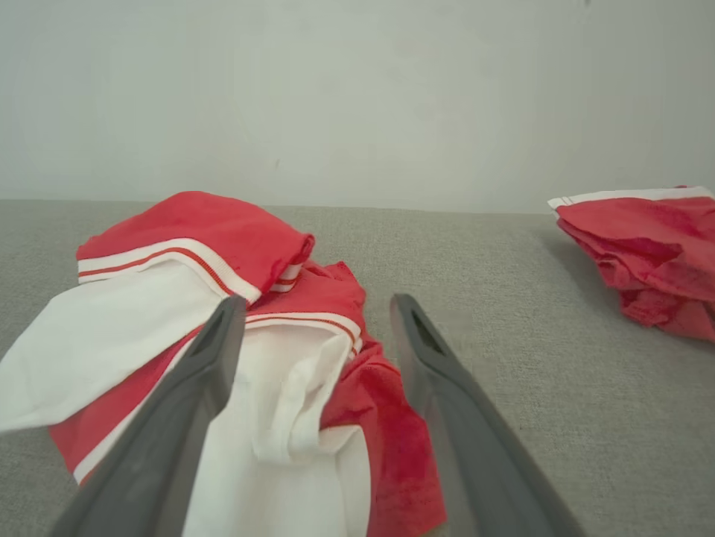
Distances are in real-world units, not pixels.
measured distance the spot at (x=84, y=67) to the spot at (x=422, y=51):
0.474 m
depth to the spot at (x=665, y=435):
0.198 m
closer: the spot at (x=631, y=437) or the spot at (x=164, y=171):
The spot at (x=631, y=437)
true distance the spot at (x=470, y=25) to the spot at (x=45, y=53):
0.585 m
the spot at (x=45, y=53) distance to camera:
0.493 m
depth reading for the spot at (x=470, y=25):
0.469 m
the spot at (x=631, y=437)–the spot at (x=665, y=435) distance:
0.020 m
